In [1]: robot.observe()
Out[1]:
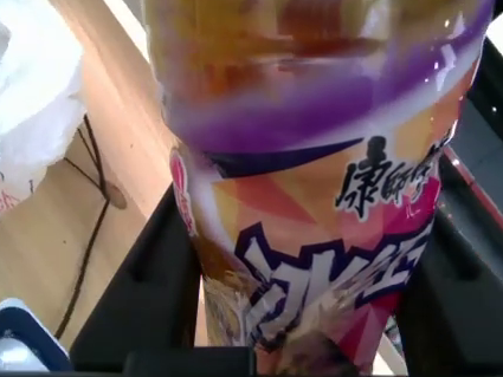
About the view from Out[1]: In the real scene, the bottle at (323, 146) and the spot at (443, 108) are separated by 2.2 cm, point to point.
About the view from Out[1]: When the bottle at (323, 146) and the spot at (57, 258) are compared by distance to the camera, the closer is the bottle at (323, 146).
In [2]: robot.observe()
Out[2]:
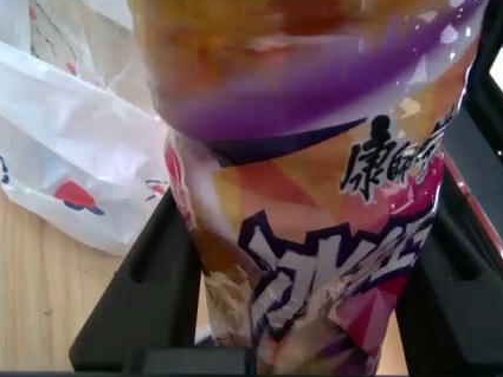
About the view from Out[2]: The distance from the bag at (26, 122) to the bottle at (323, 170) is 16.8 cm.
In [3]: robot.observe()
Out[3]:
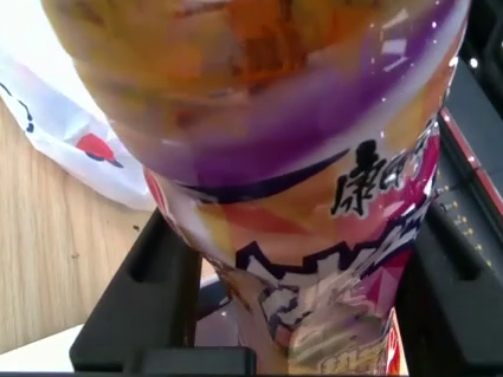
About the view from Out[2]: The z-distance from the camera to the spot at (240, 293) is 8.3 cm.
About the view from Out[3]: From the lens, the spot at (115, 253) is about 22.4 cm away.
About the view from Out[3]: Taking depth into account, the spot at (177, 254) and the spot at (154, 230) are 1.0 cm apart.
